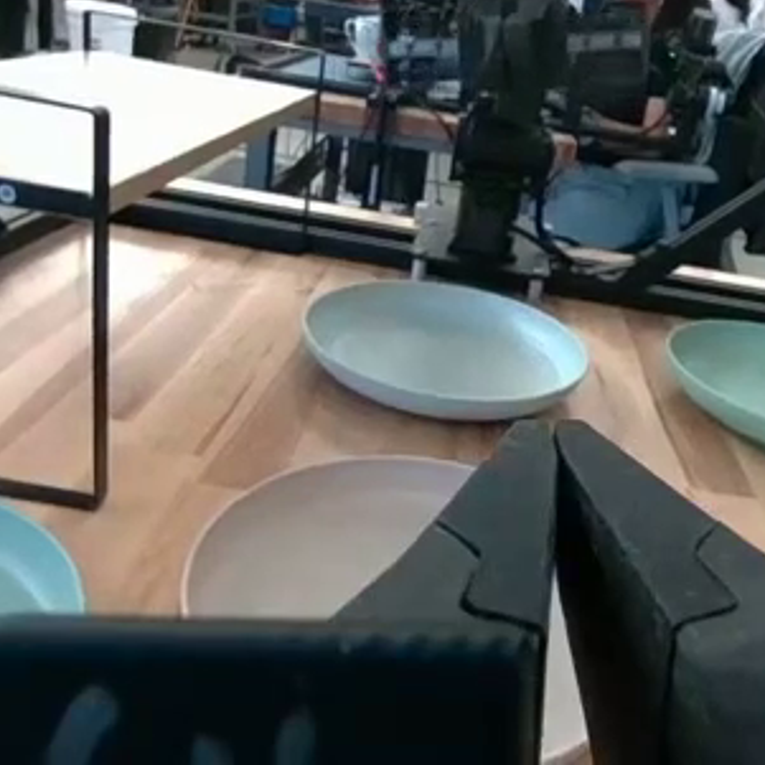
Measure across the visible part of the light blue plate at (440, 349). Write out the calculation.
True size ≈ 19.7 cm
Opposite edges: (306, 332), (585, 371)
Size in the image = √((585 - 306)² + (371 - 332)²) = 282 px
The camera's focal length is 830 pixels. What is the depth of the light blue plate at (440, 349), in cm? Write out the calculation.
Depth = focal length · true size / size in the image = 830 · 19.7 / 282 = 58.0 cm
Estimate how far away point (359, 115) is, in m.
1.79
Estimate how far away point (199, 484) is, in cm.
40.8
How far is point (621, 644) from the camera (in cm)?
7.3
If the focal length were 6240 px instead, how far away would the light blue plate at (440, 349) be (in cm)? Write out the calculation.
Depth = focal length · true size / size in the image = 6240 · 19.7 / 282 = 435.9 cm
